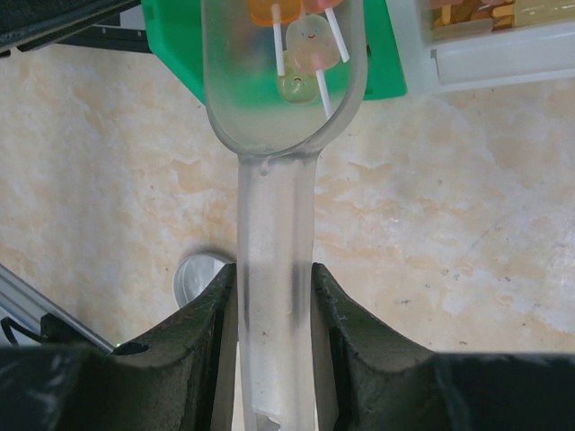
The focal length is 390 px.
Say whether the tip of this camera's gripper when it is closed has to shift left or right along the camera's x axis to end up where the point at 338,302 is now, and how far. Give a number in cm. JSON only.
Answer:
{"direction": "right", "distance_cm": 1.7}

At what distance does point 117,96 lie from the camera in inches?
12.94

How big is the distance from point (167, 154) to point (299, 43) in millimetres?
211

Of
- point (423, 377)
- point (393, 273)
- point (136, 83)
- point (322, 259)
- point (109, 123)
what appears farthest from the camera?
point (109, 123)

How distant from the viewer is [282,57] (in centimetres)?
14.0

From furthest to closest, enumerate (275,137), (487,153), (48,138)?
(48,138) > (487,153) > (275,137)

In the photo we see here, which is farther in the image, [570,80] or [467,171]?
[467,171]

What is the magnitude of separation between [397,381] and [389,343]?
0.035 meters

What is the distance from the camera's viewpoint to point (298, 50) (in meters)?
0.139

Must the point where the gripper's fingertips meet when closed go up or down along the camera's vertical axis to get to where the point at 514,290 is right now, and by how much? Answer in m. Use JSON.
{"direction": "down", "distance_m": 0.024}

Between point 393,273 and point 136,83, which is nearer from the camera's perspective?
point 393,273

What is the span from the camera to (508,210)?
221mm

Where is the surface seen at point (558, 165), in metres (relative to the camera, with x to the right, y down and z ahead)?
(0.143, -0.026, 0.204)

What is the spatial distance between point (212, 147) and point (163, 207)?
8.1 centimetres

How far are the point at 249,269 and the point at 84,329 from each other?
418 millimetres

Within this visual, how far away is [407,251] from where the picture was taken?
0.835ft

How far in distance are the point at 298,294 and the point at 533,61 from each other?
0.466 ft

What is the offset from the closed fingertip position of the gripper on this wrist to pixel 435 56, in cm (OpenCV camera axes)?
(7.1, -9.4, 2.6)

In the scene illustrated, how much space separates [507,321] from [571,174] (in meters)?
0.095

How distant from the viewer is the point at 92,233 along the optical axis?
0.399 m

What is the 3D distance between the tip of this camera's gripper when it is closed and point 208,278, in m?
0.204

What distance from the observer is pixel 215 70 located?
0.144 metres

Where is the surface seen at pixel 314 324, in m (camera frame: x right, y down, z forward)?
(0.008, 0.032, 0.115)

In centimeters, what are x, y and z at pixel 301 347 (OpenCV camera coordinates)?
(0.5, 4.5, 13.3)

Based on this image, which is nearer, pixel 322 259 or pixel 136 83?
pixel 322 259

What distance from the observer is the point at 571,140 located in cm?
19.8

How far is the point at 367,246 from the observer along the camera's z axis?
0.266 m
